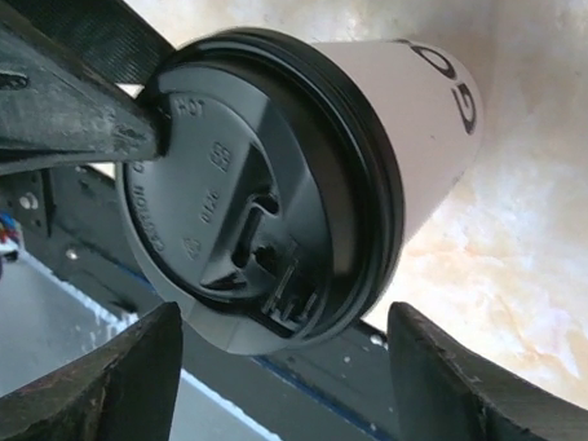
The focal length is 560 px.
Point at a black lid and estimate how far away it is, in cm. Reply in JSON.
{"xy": [256, 210], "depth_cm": 13.8}
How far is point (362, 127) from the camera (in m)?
0.128
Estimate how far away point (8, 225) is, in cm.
49.3
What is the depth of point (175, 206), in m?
0.154
